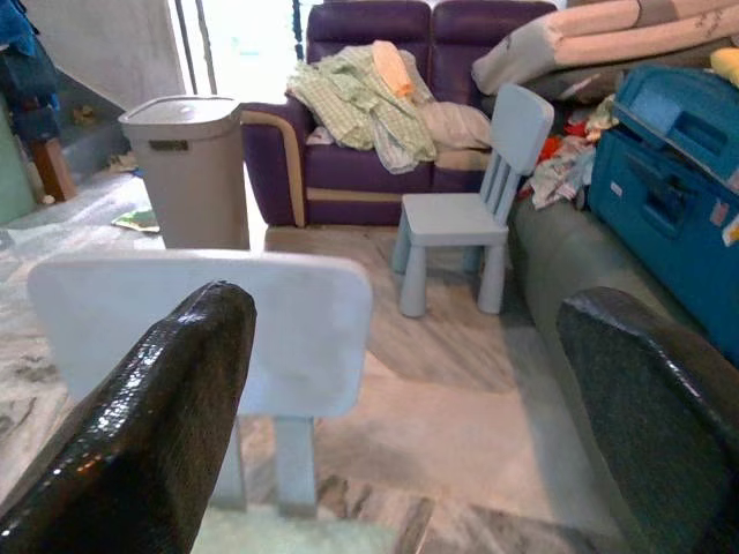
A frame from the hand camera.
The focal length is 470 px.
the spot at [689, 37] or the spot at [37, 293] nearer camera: the spot at [37, 293]
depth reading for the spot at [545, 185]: 119.8 centimetres
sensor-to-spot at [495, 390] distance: 119.5 centimetres
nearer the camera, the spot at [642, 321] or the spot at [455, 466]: the spot at [642, 321]
